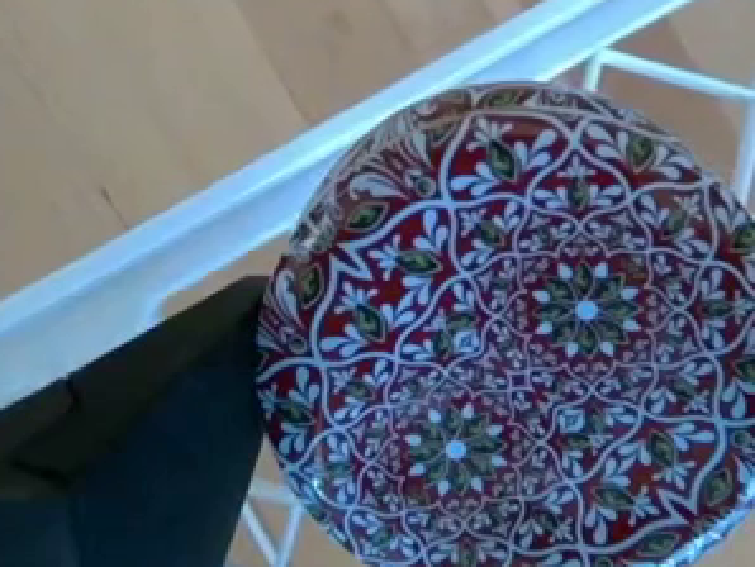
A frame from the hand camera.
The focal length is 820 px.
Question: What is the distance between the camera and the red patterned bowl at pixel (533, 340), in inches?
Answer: 3.5

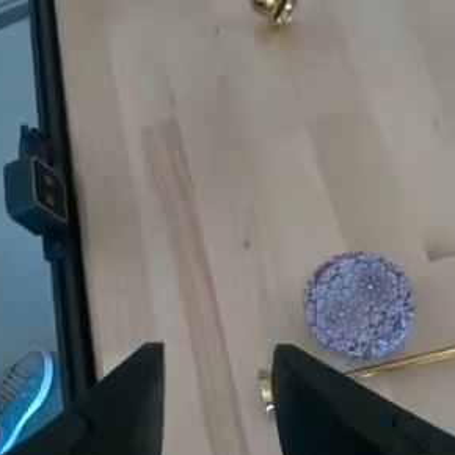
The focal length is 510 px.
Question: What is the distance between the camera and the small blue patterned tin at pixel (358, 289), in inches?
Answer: 11.7

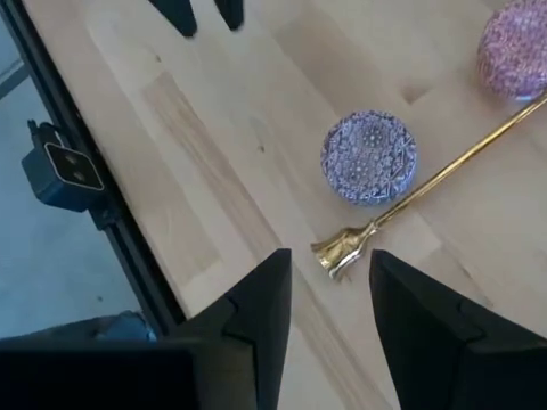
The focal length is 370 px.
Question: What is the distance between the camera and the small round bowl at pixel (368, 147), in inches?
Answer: 9.6

